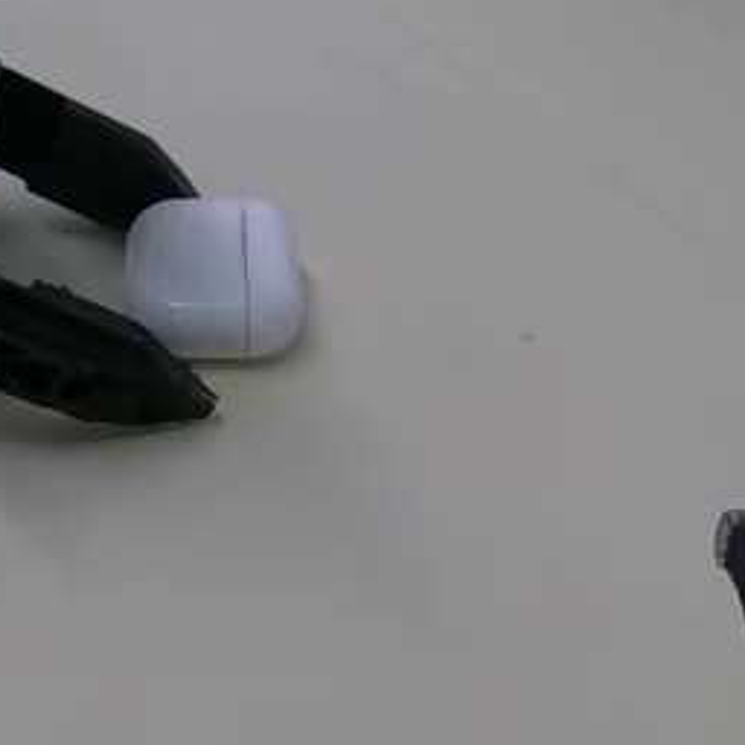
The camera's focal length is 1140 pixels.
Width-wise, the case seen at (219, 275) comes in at 4 centimeters.
